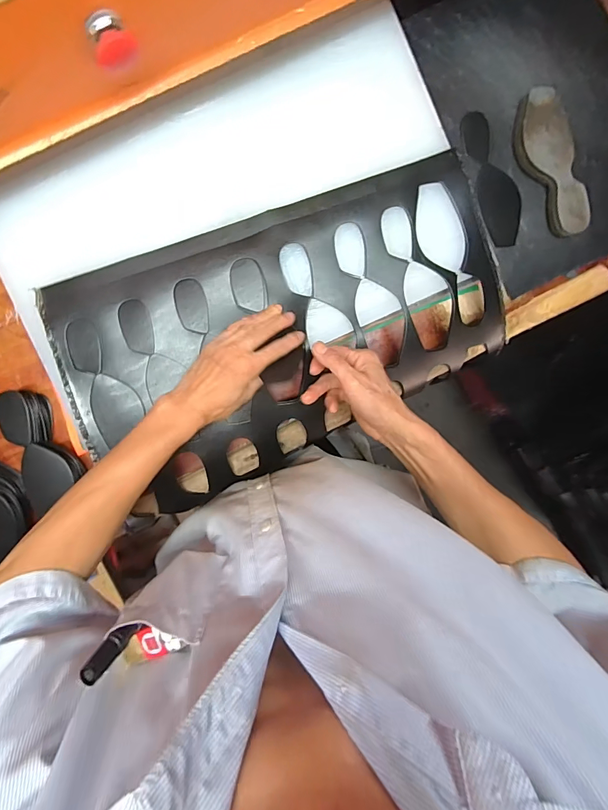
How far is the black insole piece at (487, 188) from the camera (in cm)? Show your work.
Edges: (468, 112), (513, 246)
Real span ≈ 20.3 cm
Apparent span = √((513 − 468)² + (246 − 112)²) = 141 px
Focal length ≈ 380 px
Distance = focal length × real span ÷ apparent span = 380 × 20.3 ÷ 141 = 54.7 cm
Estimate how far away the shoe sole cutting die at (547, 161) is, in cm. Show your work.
Edges: (530, 90), (567, 237)
Real span ≈ 21.0 cm
Apparent span = √((567 − 530)² + (237 − 90)²) = 152 px
Distance = focal length × real span ÷ apparent span = 380 × 21.0 ÷ 152 = 52.5 cm
